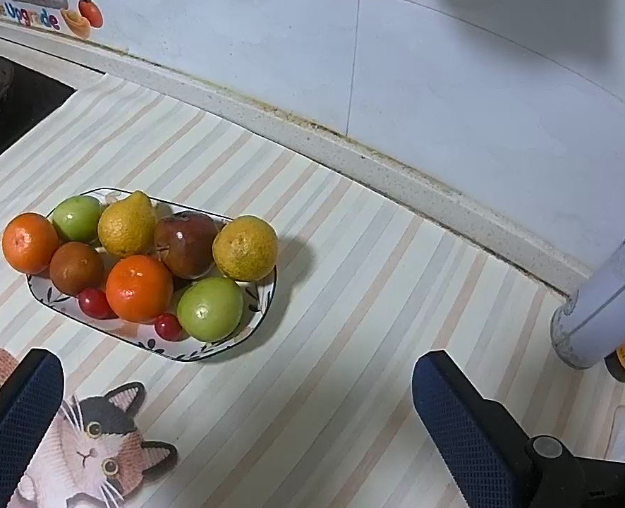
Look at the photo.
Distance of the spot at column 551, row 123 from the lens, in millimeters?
Around 328 mm.
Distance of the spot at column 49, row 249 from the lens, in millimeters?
Around 372 mm.
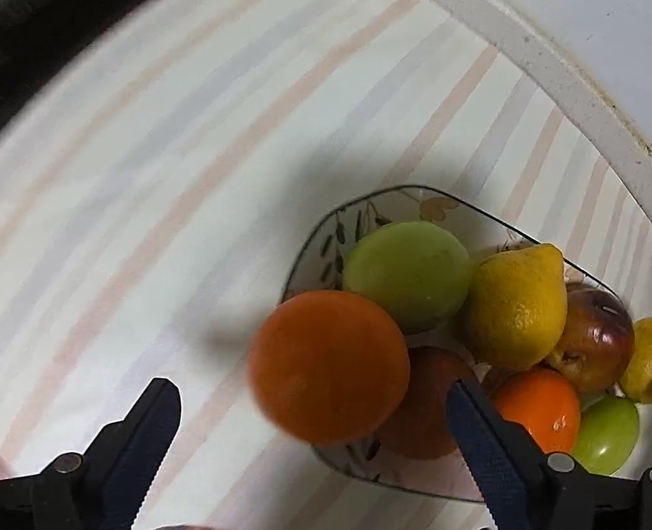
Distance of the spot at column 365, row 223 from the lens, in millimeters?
Around 202 mm.
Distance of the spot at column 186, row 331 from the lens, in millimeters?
Around 193 mm.
